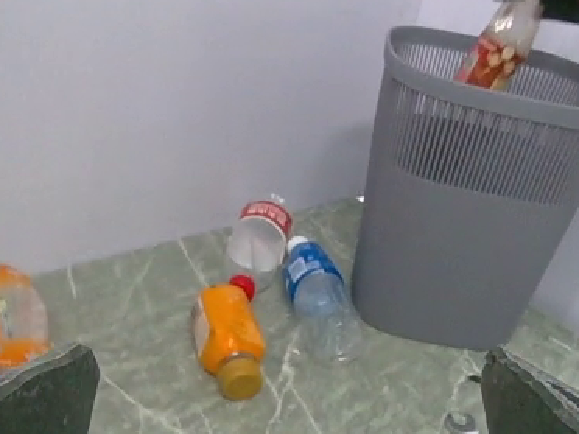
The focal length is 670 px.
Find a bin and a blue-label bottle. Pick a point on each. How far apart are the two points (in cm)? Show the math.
Bin: at (450, 213), depth ≈ 67.7 cm
Blue-label bottle: at (316, 293), depth ≈ 75.1 cm
Gap in the image plane ≈ 15.7 cm
Depth gap = 75.1 - 67.7 = 7.4 cm
Total distance = √(gap in the image plane² + depth gap²) = √(15.7² + 7.4²) = 17.4 cm
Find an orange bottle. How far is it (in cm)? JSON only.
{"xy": [226, 343], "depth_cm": 64.1}
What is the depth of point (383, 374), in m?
0.714
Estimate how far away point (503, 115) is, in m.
0.612
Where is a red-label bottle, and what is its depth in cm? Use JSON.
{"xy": [257, 232], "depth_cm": 84.0}
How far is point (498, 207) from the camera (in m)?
0.667
